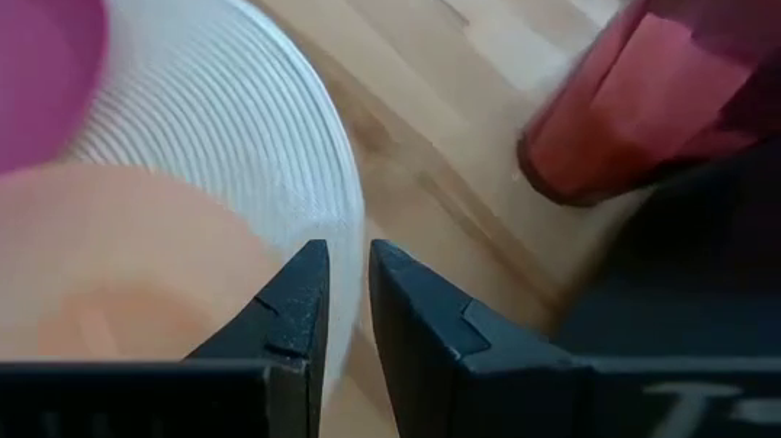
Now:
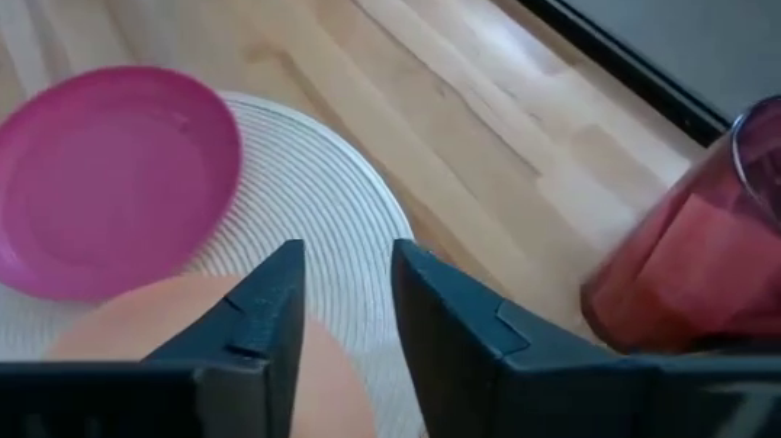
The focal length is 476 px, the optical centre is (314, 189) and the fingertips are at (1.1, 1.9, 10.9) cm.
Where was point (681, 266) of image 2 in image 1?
[636, 93]
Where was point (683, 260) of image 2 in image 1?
[638, 86]
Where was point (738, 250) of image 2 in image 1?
[698, 72]
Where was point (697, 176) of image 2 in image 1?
out of view
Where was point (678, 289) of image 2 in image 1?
[634, 117]
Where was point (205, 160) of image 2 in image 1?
[65, 32]
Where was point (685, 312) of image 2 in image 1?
[641, 140]
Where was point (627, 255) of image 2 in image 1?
[572, 94]
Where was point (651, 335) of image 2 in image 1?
[598, 174]
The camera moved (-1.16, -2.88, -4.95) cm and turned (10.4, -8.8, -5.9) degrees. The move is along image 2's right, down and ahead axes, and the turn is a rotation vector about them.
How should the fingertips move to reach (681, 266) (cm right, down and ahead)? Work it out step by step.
In image 1: (636, 93)
Lens distortion: small
Corrected for the turn = (636, 93) rotated by (-10.4, 8.8, 5.9) degrees = (755, 215)
Parallax in x = 755 - 681 = 74 px
Pixels from centre = 755 - 314 = 441 px
Depth = (focal length * move right - pixels from centre * move ahead) / parallax = (476 * (-1.16) - 441 * (-4.95)) / 74 = (-552.16 - (-2182.95)) / 74 = 1630.79 / 74 = 22.0 cm
Right of the camera ~ 17.2 cm
Down from the camera ~ 3.6 cm
From the fingertips = (right, down, depth) - fingertips = (17.2, 3.6, 22.0) - (1.1, 1.9, 10.9) = (16.1, 1.7, 11.1) cm
Between the fingers? no
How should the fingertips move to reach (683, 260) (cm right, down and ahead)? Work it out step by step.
In image 1: (638, 86)
Lens distortion: small
Corrected for the turn = (638, 86) rotated by (-10.4, 8.8, 5.9) degrees = (757, 208)
Parallax in x = 757 - 683 = 74 px
Pixels from centre = 757 - 314 = 443 px
Depth = (focal length * move right - pixels from centre * move ahead) / parallax = (476 * (-1.16) - 443 * (-4.95)) / 74 = (-552.16 - (-2192.85)) / 74 = 1640.69 / 74 = 22.2 cm
Right of the camera ~ 17.5 cm
Down from the camera ~ 3.3 cm
From the fingertips = (right, down, depth) - fingertips = (17.5, 3.3, 22.2) - (1.1, 1.9, 10.9) = (16.4, 1.4, 11.3) cm
Between the fingers? no
